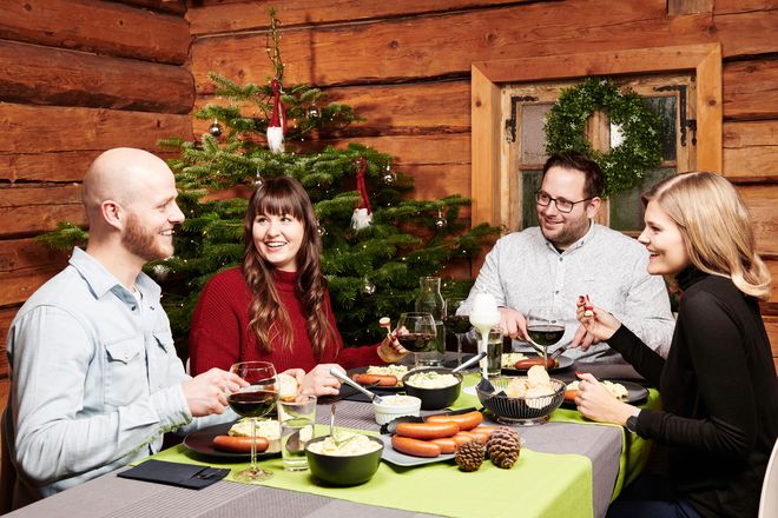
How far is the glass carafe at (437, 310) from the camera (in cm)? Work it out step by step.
Edges: (436, 276), (436, 360)
Real size ≈ 28.7 cm
Apparent size = 360 − 276 = 84 px
Focal length ≈ 840 px
Depth = focal length × real size / apparent size = 840 × 28.7 / 84 = 287.0 cm
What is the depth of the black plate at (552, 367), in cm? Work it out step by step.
Edges: (502, 364), (574, 364)
Real size ≈ 23.6 cm
Apparent size = 574 − 502 = 72 px
Depth = focal length × real size / apparent size = 840 × 23.6 / 72 = 275.3 cm
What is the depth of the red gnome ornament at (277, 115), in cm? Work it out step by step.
Edges: (275, 78), (275, 154)
Real size ≈ 38.1 cm
Apparent size = 154 − 78 = 76 px
Depth = focal length × real size / apparent size = 840 × 38.1 / 76 = 421.1 cm
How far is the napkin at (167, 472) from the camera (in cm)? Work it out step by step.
Edges: (118, 476), (230, 470)
Real size ≈ 23.2 cm
Apparent size = √((230 − 118)² + (476 − 470)²) = 112 px
Depth = focal length × real size / apparent size = 840 × 23.2 / 112 = 174.0 cm
